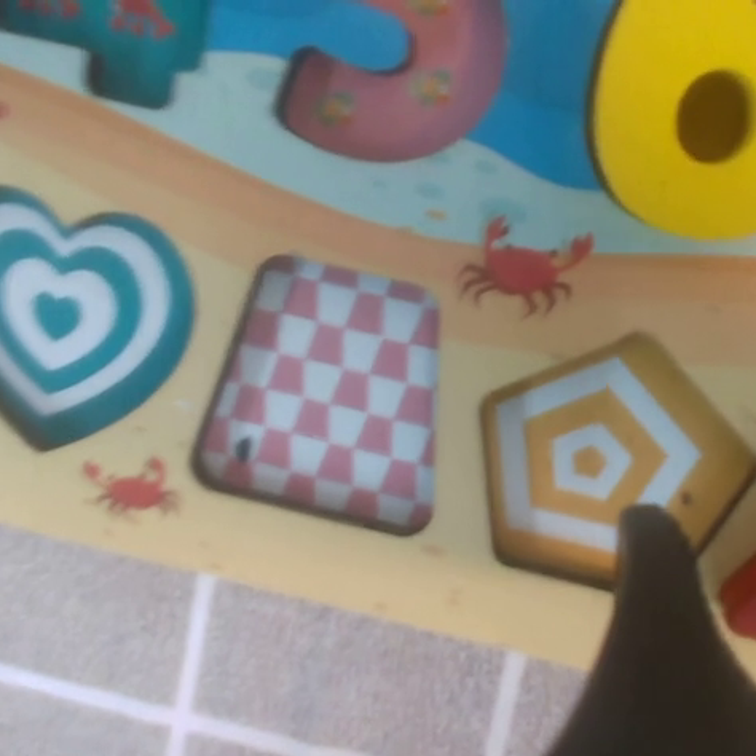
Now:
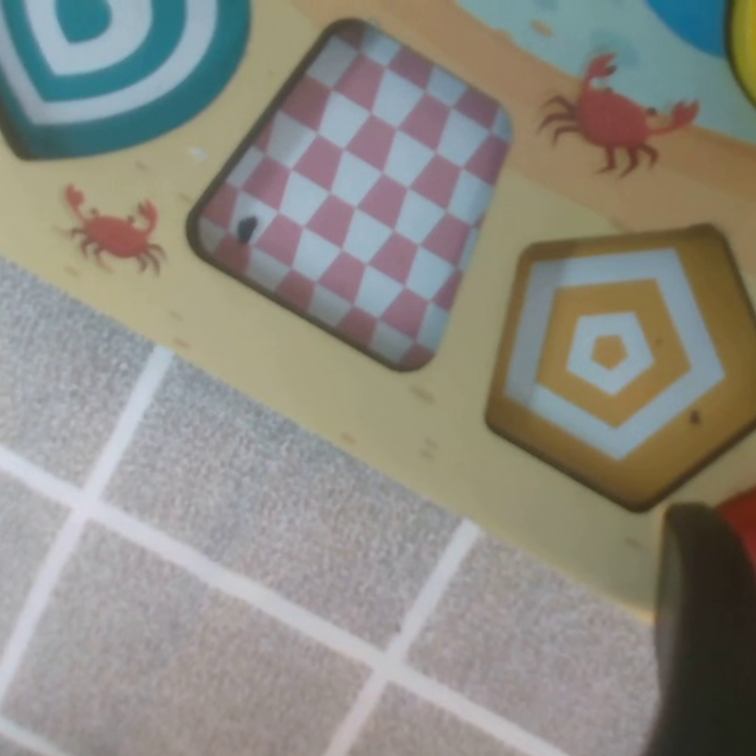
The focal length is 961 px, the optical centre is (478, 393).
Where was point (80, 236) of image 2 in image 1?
[107, 501]
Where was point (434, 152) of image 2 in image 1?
[381, 337]
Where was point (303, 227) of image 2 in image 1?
[290, 433]
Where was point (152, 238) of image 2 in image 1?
[165, 485]
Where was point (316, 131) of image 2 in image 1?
[277, 351]
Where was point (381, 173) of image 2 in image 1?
[342, 368]
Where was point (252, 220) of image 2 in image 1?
[246, 441]
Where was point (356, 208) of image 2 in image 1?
[330, 403]
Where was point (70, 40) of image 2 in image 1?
[55, 338]
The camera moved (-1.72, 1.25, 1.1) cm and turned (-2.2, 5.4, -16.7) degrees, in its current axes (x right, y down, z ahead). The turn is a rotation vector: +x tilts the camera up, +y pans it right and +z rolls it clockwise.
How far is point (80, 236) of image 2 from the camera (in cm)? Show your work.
Match in image 1: (107, 501)
Lens distortion: small
Without the rotation = (107, 501) rotated by (2.2, -5.4, 16.7) degrees = (-10, 339)
Parallax in y = 339 - 236 = 103 px
Pixels from centre = 339 - 393 = -54 px
Depth = (focal length * move down - pixels from centre * move ahead) / parallax = (961 * 1.25 - (-54) * 1.1) / 103 = (1201.25 - (-59.4)) / 103 = 1260.65 / 103 = 12.2 cm
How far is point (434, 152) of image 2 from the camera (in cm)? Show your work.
Match in image 1: (381, 337)
Lens distortion: small
Without the rotation = (381, 337) rotated by (2.2, -5.4, 16.7) degrees = (315, 260)
Parallax in x = 315 - 434 = -119 px
Pixels from centre = 315 - 478 = -163 px
Depth = (focal length * move right - pixels from centre * move ahead) / parallax = (961 * (-1.72) - (-163) * 1.1) / (-119) = (-1652.92 - (-179.3)) / (-119) = -1473.62 / (-119) = 12.4 cm
